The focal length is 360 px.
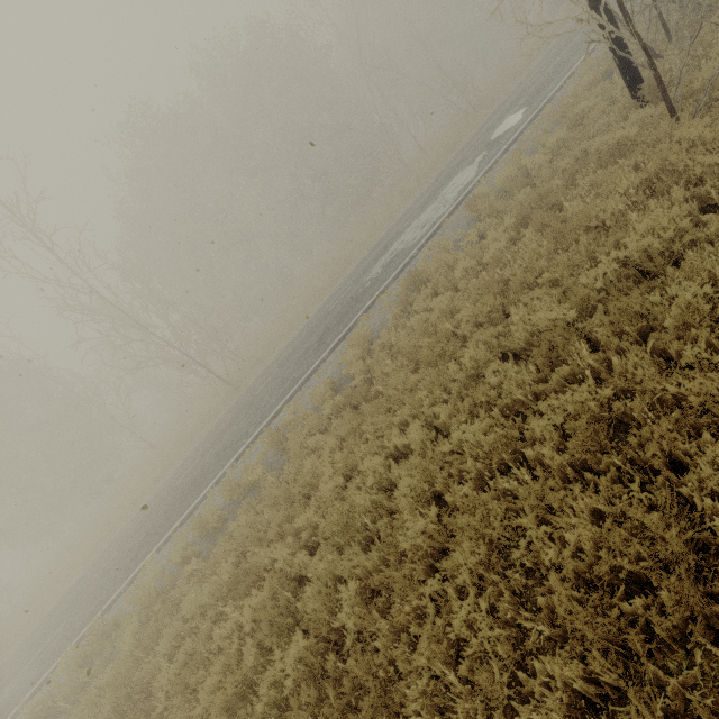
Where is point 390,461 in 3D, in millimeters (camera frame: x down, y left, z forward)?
(1664, -506, 5883)

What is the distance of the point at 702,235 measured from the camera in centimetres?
449

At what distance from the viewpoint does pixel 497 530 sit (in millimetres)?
3674

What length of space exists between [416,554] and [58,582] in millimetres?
25862

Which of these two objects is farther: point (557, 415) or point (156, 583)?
point (156, 583)

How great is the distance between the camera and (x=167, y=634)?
6867 mm

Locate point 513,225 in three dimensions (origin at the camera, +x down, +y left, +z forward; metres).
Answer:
(-3.13, -3.60, 8.38)

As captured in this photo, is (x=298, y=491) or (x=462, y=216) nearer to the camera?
(x=298, y=491)

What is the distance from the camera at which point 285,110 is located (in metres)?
30.2

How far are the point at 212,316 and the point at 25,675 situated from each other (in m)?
23.3

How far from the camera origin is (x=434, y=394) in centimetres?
631

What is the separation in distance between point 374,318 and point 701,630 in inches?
400

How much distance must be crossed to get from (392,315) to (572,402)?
21.8 ft

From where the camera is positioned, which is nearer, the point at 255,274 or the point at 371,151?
the point at 371,151

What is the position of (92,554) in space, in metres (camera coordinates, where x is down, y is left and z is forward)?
(10.63, 14.55, 19.61)

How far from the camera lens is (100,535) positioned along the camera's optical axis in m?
20.1

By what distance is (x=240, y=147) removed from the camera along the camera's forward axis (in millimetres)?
28750

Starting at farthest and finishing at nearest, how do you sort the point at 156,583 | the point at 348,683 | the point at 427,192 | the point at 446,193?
the point at 427,192, the point at 446,193, the point at 156,583, the point at 348,683

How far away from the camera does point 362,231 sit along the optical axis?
26.1 meters

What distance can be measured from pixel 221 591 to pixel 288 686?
2.92m

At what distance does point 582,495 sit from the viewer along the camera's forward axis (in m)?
3.31

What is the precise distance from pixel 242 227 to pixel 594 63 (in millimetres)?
25609

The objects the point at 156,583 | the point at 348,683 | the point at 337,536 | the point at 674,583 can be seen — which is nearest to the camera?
the point at 674,583
